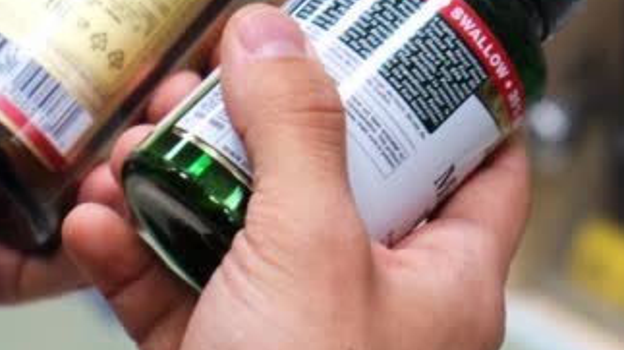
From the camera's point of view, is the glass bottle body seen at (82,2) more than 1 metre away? Nope
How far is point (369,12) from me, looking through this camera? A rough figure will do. It's 49 centimetres away.
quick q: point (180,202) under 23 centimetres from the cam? Nope
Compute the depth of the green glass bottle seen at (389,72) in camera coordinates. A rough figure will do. About 48 centimetres from the camera.
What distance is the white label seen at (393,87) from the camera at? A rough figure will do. Somewhere near 48 centimetres.
